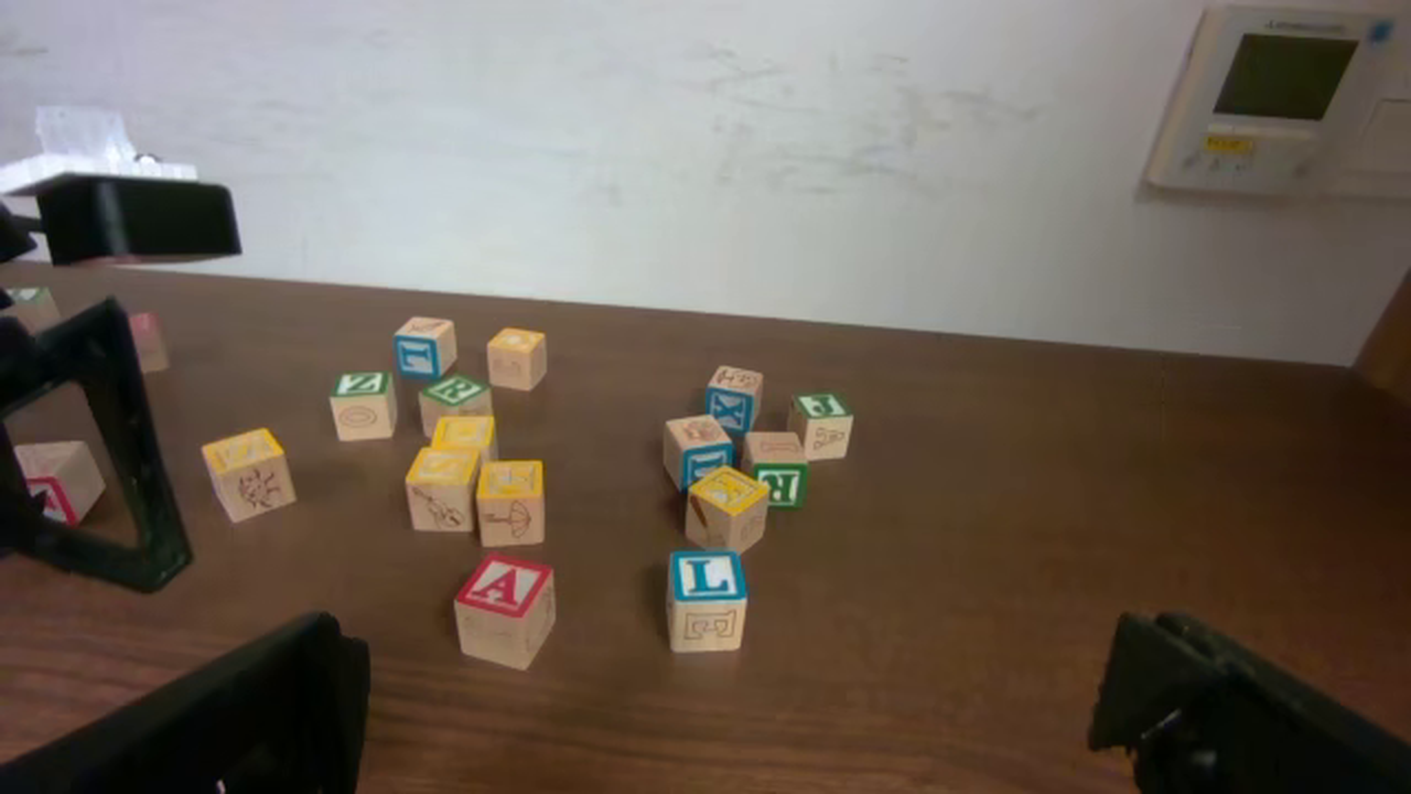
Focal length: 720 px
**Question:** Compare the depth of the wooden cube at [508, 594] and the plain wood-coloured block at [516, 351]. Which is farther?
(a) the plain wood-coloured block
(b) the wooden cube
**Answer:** (a)

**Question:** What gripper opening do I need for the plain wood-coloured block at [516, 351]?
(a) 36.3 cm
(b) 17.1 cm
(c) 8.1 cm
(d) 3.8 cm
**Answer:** (d)

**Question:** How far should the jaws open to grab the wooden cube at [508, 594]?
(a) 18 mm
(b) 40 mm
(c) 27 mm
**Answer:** (b)

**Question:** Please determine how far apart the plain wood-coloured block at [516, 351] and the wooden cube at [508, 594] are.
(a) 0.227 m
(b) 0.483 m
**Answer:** (a)

